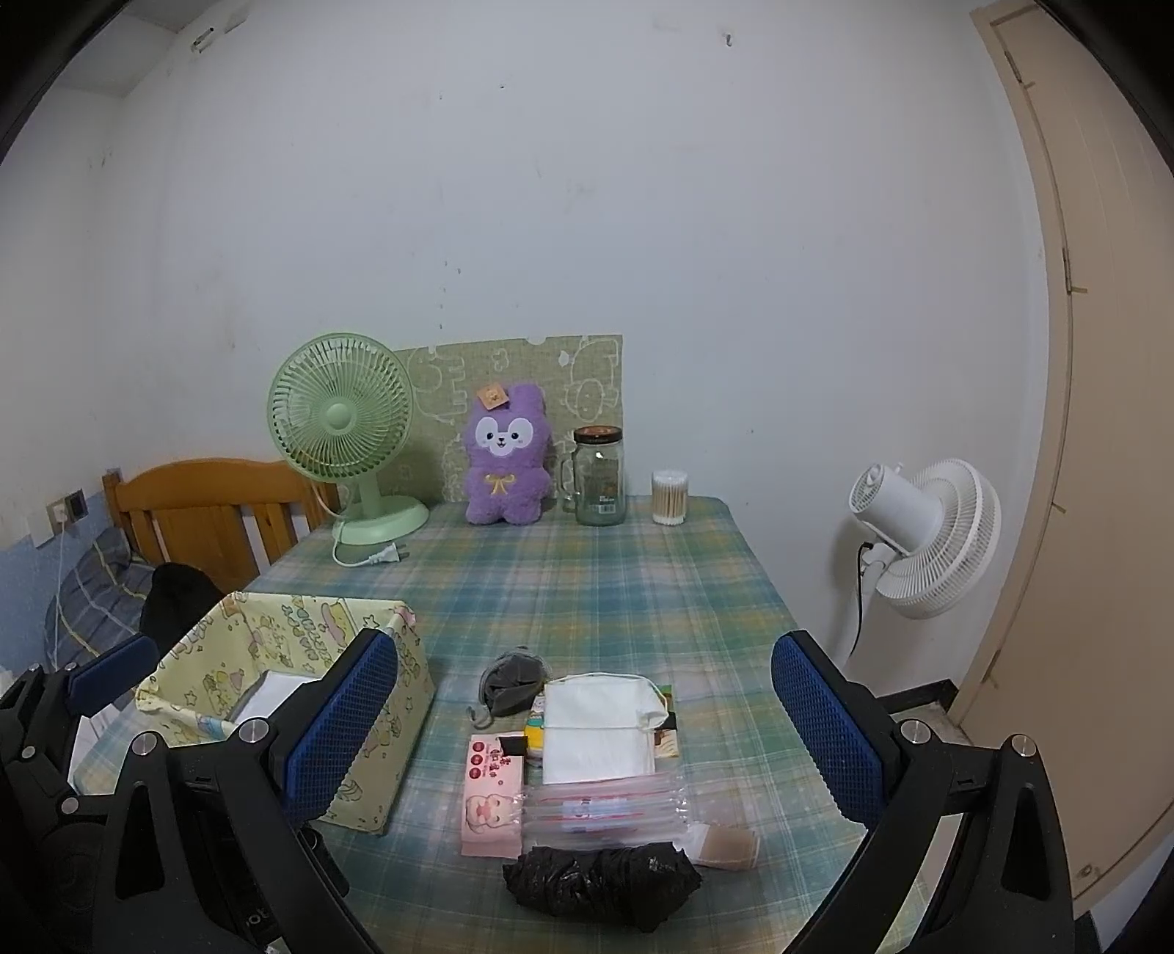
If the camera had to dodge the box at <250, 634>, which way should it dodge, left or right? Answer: Right
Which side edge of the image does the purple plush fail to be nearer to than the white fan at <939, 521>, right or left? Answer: Right
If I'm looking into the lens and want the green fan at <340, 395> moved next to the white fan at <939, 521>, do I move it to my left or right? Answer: Left
